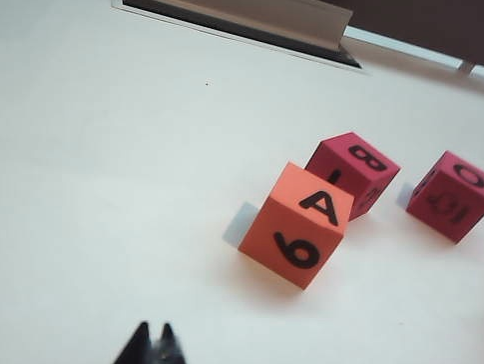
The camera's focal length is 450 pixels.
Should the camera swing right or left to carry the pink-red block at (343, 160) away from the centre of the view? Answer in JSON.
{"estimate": "left"}
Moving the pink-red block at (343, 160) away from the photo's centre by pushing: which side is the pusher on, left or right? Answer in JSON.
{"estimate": "left"}
